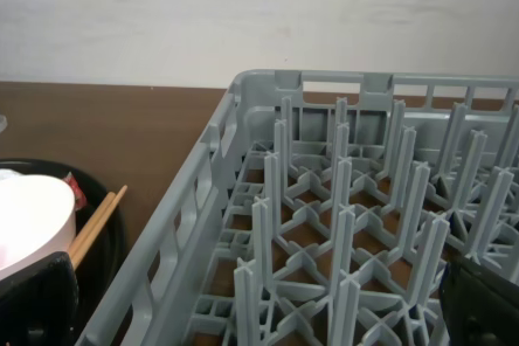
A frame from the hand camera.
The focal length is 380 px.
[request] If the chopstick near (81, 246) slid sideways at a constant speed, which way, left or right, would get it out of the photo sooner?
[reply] left
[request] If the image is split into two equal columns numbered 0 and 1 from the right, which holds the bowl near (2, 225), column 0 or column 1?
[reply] column 1
